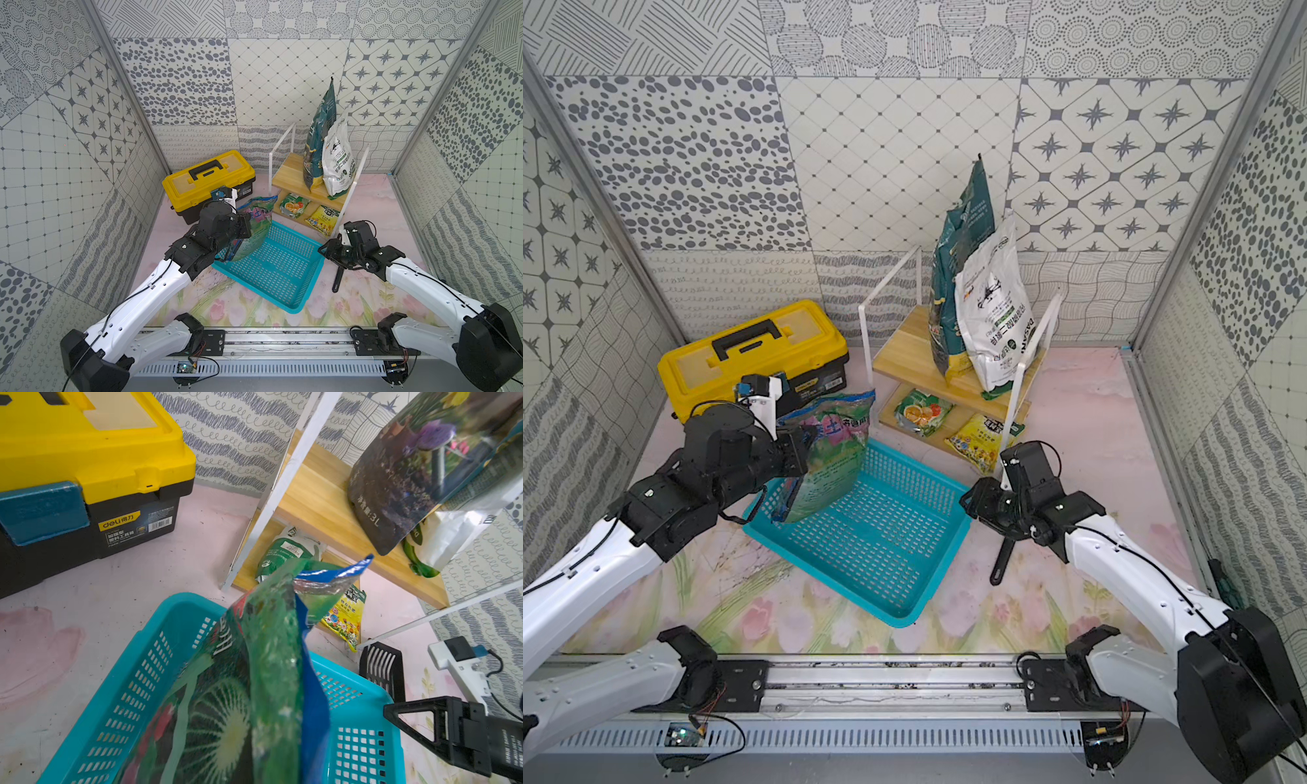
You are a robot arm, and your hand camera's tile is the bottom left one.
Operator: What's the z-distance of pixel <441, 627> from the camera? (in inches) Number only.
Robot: 26.2
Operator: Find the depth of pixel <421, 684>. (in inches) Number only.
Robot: 19.6
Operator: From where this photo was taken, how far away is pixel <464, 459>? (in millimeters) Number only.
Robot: 186
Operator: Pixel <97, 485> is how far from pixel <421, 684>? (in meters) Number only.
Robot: 0.681
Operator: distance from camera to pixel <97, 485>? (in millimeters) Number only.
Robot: 236
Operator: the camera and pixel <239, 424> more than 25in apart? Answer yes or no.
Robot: no
